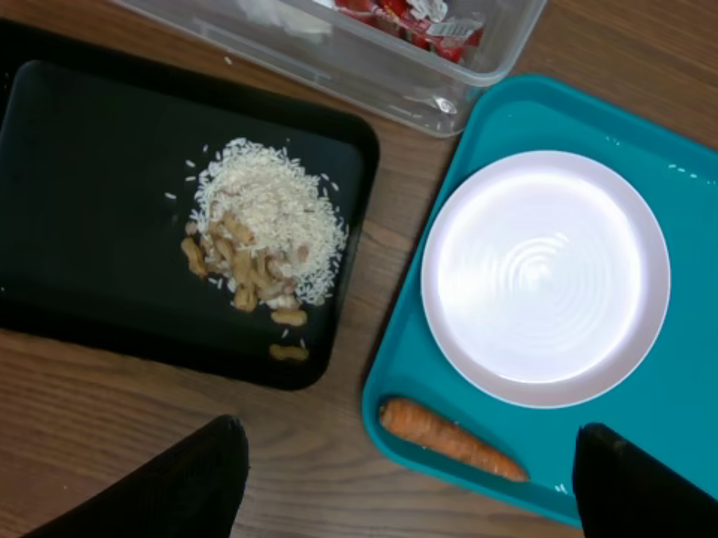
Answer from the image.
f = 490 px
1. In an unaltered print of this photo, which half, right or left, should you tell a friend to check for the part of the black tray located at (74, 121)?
left
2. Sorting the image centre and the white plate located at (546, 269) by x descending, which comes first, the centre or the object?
the object
